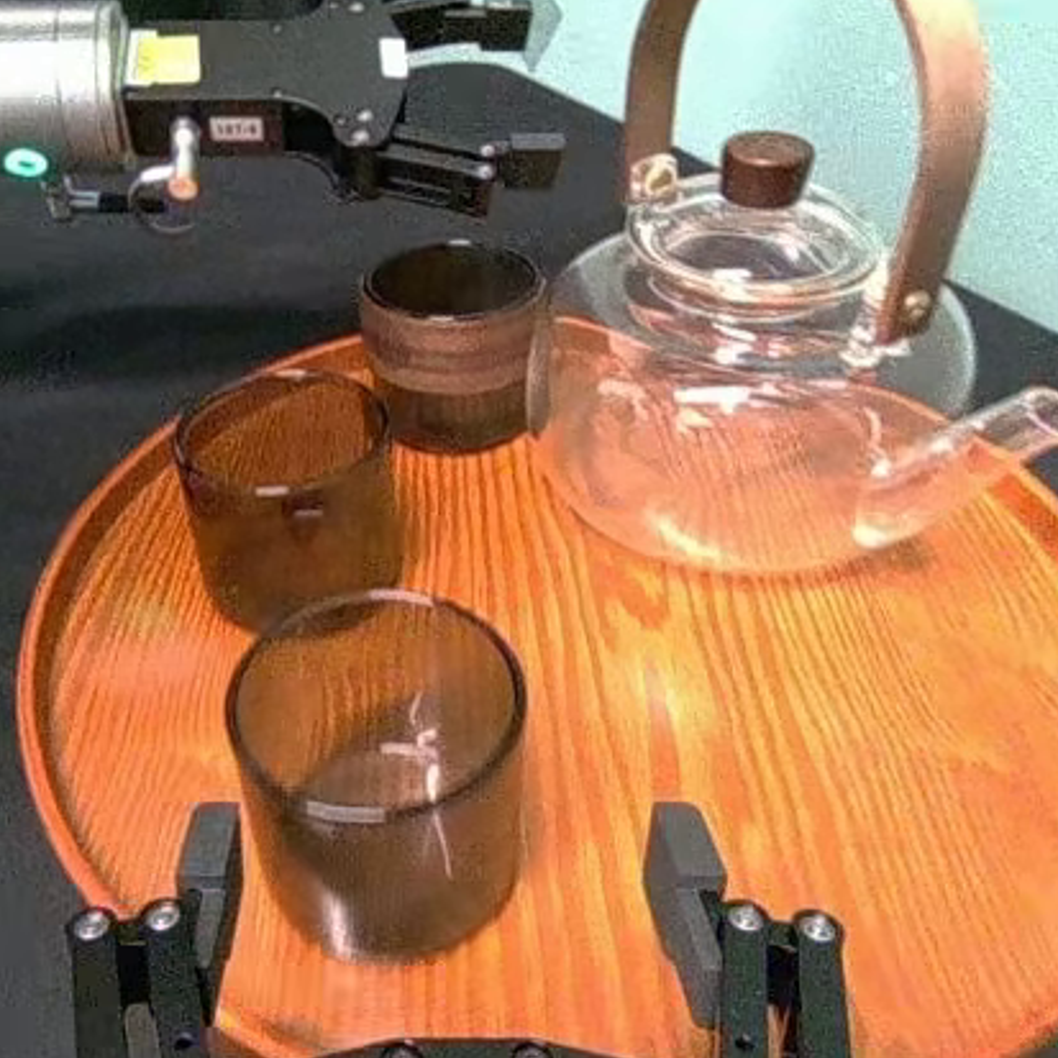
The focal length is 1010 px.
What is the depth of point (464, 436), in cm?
38.5
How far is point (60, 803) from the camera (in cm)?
26.3
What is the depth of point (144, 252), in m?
0.57
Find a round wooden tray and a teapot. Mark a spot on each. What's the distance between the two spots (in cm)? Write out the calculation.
Round wooden tray: pixel (926, 744), depth ≈ 27.1 cm
Teapot: pixel (731, 354), depth ≈ 29.4 cm
Gap across the image ≈ 11.8 cm
Depth gap = 29.4 − 27.1 = 2.3 cm
Straight-line distance = √(gap across the image² + depth gap²) = √(11.8² + 2.3²) = 12.0 cm
